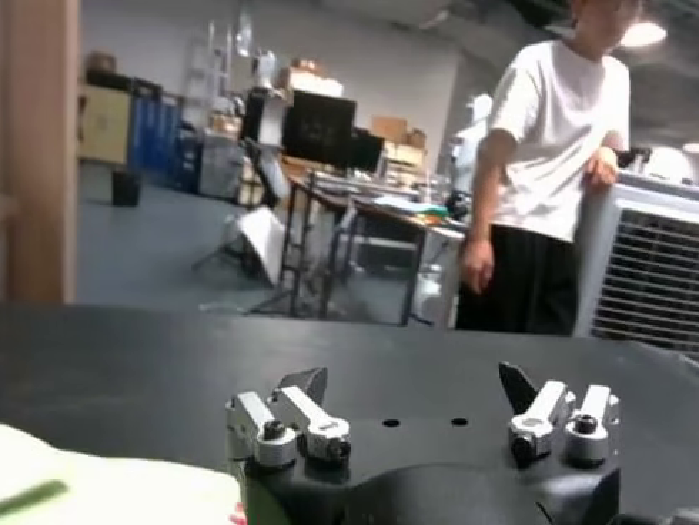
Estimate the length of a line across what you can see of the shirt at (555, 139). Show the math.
Real size ≈ 49.8 cm
Endpoints: (533, 230), (577, 54)
Apparent size = √((577 - 533)² + (230 - 54)²) = 181 px
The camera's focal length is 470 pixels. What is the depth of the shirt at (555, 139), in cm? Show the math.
Depth = focal length × real size / apparent size = 470 × 49.8 / 181 = 129.3 cm
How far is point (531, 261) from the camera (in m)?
1.245
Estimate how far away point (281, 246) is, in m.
3.549
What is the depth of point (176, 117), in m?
7.066
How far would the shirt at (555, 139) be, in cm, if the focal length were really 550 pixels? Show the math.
Depth = focal length × real size / apparent size = 550 × 49.8 / 181 = 151.3 cm
